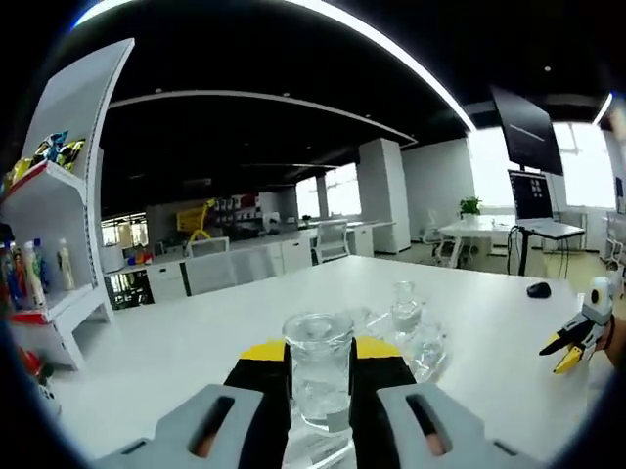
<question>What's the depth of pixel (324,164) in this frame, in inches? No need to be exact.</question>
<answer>211 in</answer>
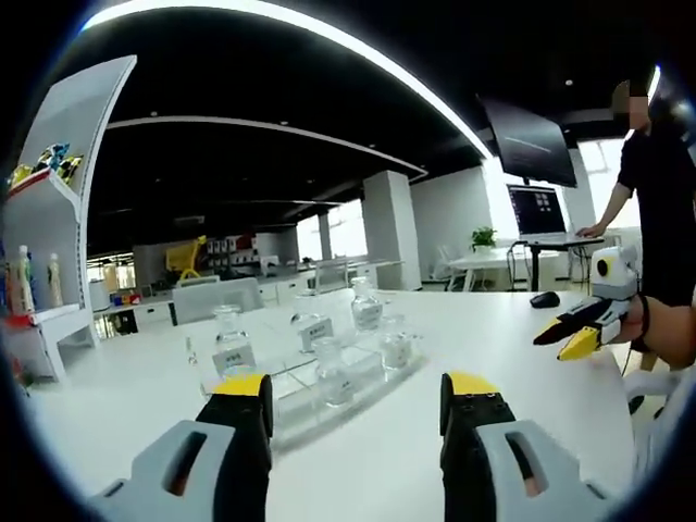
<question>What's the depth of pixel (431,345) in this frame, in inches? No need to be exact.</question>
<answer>17 in</answer>
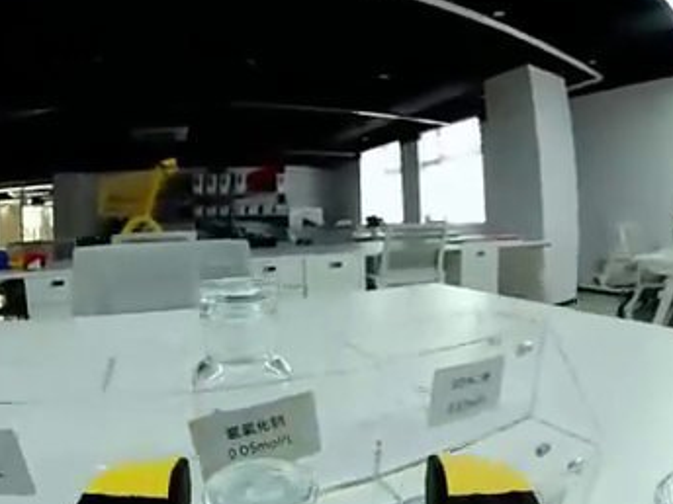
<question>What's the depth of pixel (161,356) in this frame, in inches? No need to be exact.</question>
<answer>21 in</answer>
